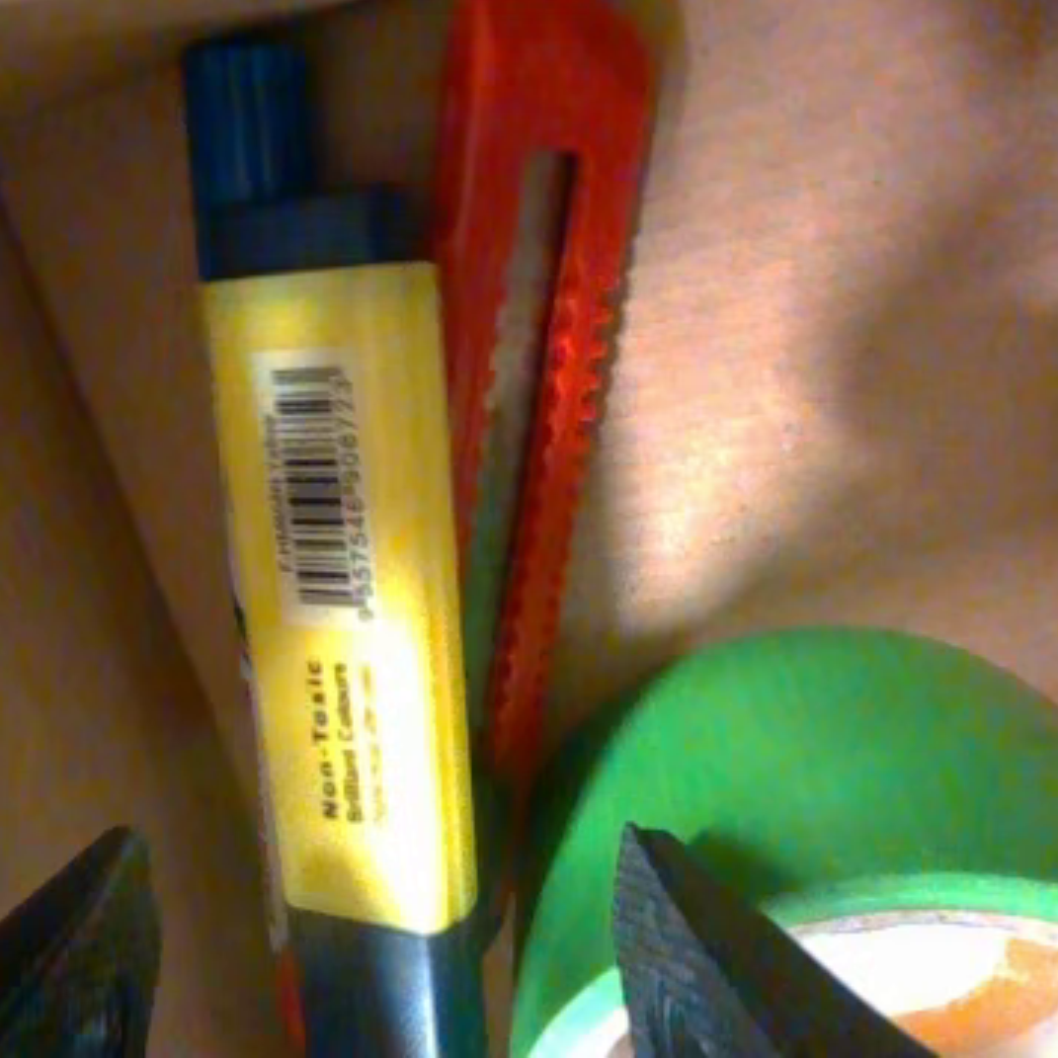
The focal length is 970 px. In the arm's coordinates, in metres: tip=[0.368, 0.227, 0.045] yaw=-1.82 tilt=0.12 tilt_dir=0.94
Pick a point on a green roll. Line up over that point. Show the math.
Green roll: pixel (869, 777)
Where the gripper would land: (403, 792)
Offset right in the picture ≈ 0.050 m
Offset up in the picture ≈ 0.001 m
Picture right, in the arm's axes = (cos(yaw), sin(yaw)) = (cos(-1.82), sin(-1.82)) = (-0.247, -0.969)
Picture up, in the arm's axes = (-sin(yaw), cos(yaw)) = (0.969, -0.247)
Move = offset right × picture right + offset up × picture up = 0.050 × (-0.247, -0.969) + 0.001 × (0.969, -0.247) = (-0.011, -0.049) m
New position = tip + move = (0.368, 0.227) + (-0.011, -0.049) = (0.357, 0.178) m
Distance to move = √((-0.011)² + (-0.049)²) = 0.050 m
Lined up already (within 0.02 m)? 0.050 ≥ 0.02, so no
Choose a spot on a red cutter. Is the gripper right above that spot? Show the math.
Red cutter: pixel (549, 93)
Where the gripper would land: (403, 792)
Offset right in the picture ≈ 0.012 m
Offset up in the picture ≈ 0.071 m
Picture right, in the arm's axes = (cos(yaw), sin(yaw)) = (cos(-1.82), sin(-1.82)) = (-0.247, -0.969)
Picture up, in the arm's axes = (-sin(yaw), cos(yaw)) = (0.969, -0.247)
Move = offset right × picture right + offset up × picture up = 0.012 × (-0.247, -0.969) + 0.071 × (0.969, -0.247) = (0.066, -0.029) m
New position = tip + move = (0.368, 0.227) + (0.066, -0.029) = (0.434, 0.198) m
Distance to move = √(0.066² + (-0.029)²) = 0.072 m
Lined up (within 0.02 m)? 0.072 ≥ 0.02, so no
